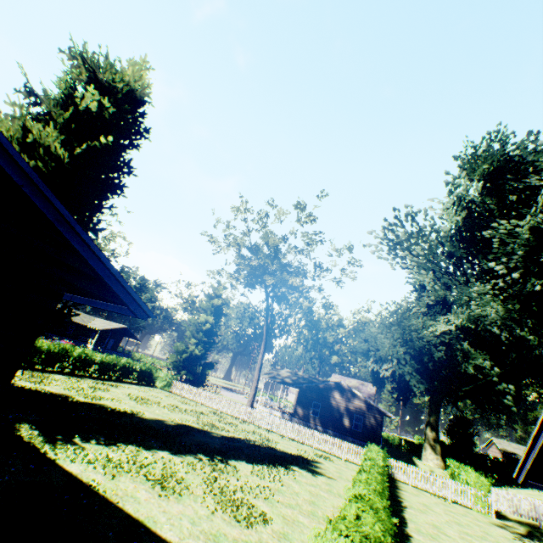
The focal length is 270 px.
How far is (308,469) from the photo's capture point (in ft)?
54.0

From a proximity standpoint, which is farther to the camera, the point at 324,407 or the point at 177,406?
the point at 324,407

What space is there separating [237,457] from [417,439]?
6642 centimetres

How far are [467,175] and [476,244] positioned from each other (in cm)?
328

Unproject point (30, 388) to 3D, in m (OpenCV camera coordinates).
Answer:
(-13.69, 6.64, 15.45)

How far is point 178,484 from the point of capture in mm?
9430

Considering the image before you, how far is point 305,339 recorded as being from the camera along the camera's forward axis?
6275 centimetres

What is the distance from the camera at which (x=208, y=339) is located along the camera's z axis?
39719 mm

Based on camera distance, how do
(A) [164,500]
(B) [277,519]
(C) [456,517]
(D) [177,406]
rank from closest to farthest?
1. (A) [164,500]
2. (B) [277,519]
3. (C) [456,517]
4. (D) [177,406]

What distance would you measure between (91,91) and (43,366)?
2067 cm

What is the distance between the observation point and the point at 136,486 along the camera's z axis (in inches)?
332

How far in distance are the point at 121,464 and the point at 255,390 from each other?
20673 millimetres

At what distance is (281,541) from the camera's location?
7.88m

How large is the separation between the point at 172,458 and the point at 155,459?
3.41 ft

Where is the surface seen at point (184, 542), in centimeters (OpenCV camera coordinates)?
(-211, 656, 657)

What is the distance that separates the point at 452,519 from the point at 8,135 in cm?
2959

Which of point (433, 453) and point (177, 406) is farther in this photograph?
point (433, 453)

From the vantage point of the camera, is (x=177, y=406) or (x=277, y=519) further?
(x=177, y=406)

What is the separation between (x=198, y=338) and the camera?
127ft

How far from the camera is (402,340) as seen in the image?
32156 mm

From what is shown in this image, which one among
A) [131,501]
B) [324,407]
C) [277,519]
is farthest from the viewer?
[324,407]

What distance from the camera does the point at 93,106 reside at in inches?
593

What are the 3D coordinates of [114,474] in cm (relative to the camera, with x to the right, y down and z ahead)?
(-499, 647, 865)
